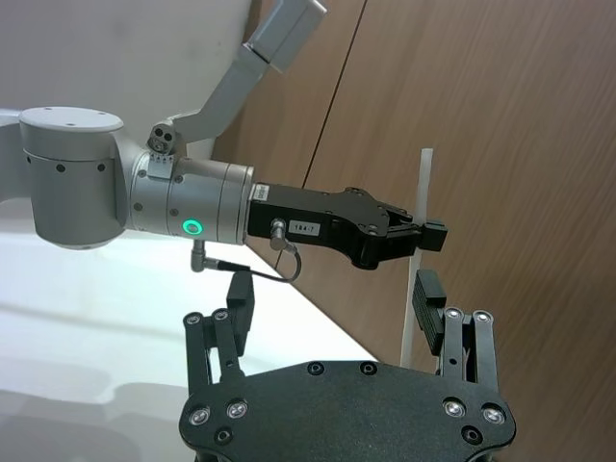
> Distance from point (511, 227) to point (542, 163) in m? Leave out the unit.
0.081
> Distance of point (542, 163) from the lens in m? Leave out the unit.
0.433
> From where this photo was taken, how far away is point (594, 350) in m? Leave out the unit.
0.382
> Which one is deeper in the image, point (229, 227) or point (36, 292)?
point (36, 292)
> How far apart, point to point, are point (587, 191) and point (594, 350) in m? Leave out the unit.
0.165
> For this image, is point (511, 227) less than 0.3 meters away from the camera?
No
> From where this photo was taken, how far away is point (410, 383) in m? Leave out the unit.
0.115
